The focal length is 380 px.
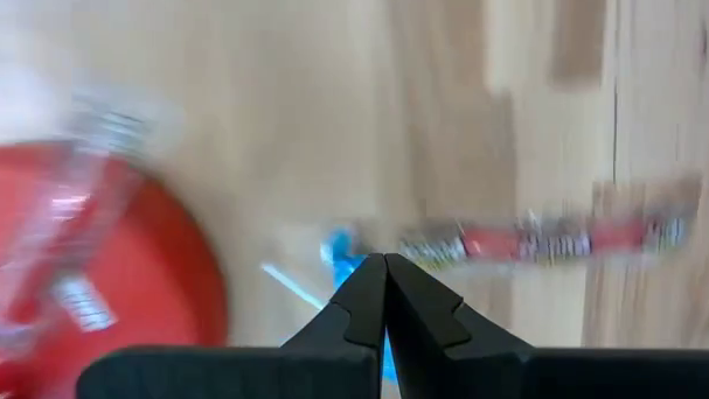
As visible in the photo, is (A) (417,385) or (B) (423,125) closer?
(A) (417,385)

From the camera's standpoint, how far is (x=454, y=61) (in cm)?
14.4

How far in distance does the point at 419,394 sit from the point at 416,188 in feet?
0.312

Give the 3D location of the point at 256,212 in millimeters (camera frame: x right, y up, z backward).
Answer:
(-41, -6, -160)

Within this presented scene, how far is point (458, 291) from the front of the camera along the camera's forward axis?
167 mm

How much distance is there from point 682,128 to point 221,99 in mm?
183

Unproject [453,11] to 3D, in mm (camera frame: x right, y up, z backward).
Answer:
(37, 70, -140)

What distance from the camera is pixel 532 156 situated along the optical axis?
15.3 cm

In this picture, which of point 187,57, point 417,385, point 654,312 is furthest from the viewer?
point 654,312

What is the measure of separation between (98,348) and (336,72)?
15.1 centimetres

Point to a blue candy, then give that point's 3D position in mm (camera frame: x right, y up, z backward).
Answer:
[342, 250], at (-5, -22, -162)

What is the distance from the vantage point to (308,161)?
15.5cm

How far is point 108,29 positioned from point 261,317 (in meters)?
0.132

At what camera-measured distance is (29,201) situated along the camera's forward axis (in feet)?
0.492

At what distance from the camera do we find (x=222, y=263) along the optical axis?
166mm

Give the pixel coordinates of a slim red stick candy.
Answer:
(550,240)

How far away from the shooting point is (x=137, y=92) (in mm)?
149

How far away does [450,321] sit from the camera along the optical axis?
0.218ft
